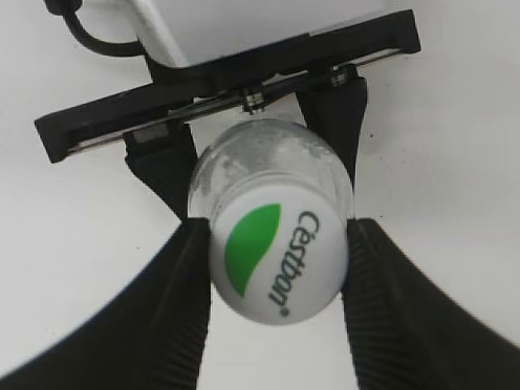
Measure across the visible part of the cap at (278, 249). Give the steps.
Real span ~ 3.1 cm
Opposite edges: (278, 182), (278, 324)
Span in pixels = 324 - 182 = 142 px
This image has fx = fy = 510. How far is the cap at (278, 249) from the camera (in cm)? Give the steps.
Distance from the camera = focal length * real span / span in pixels = 510 * 3.1 / 142 = 11.1 cm
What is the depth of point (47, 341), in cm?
28.9
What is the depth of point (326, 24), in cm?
13.6
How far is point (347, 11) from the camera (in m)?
0.14
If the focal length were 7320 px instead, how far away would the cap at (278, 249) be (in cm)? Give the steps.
Distance from the camera = focal length * real span / span in pixels = 7320 * 3.1 / 142 = 159.8 cm
